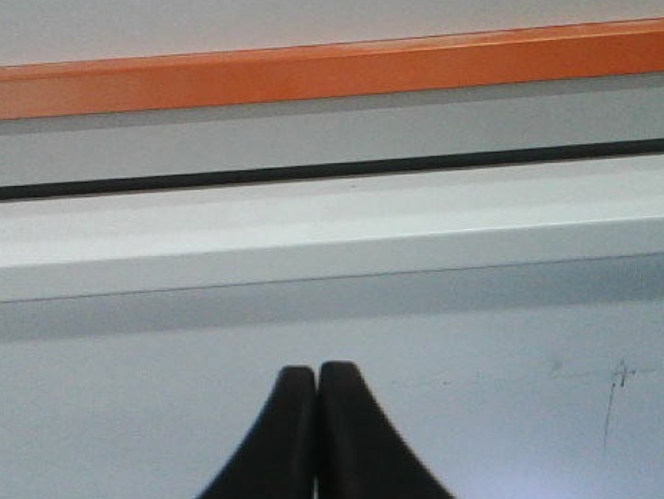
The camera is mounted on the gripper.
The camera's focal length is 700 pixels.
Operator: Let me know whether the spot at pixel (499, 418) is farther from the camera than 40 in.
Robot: no
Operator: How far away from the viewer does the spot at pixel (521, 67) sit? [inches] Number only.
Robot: 13.3
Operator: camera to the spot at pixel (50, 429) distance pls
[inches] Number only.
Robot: 15.3
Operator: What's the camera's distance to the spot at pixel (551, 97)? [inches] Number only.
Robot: 14.2
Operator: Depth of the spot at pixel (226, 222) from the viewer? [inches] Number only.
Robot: 13.8
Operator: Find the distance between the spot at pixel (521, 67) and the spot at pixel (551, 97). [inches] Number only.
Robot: 1.3
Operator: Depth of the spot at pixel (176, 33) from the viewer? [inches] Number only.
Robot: 13.5
